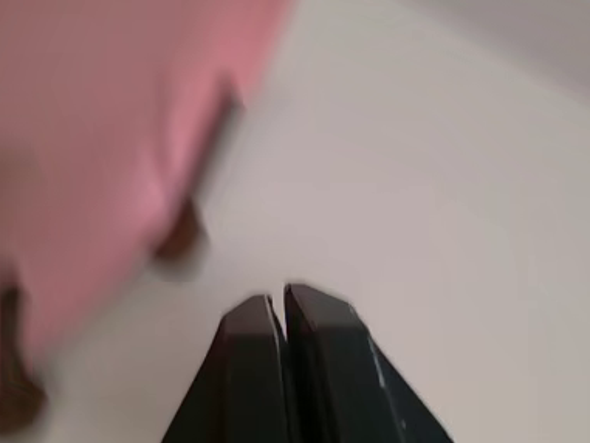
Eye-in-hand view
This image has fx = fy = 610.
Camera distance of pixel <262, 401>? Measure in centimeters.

Approximately 6.6 cm

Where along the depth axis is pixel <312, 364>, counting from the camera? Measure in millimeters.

Approximately 72 mm

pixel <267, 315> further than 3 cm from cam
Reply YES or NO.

YES

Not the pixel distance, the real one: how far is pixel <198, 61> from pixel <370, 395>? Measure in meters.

Approximately 0.195 m

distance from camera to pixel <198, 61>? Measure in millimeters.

Approximately 238 mm

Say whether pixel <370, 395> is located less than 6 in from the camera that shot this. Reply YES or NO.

YES

